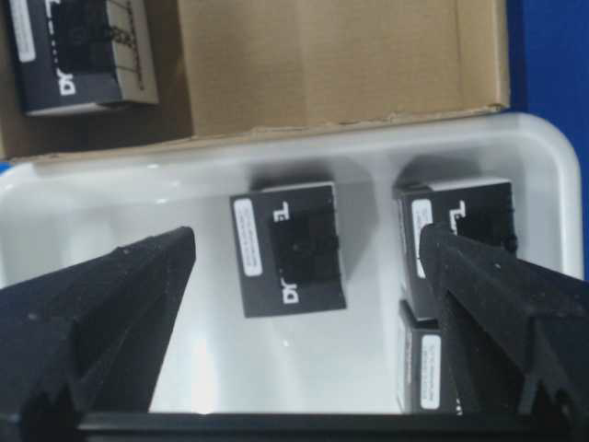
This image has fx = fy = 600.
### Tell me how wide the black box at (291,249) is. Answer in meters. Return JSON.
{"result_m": 0.05}

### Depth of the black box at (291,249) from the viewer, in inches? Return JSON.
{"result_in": 10}

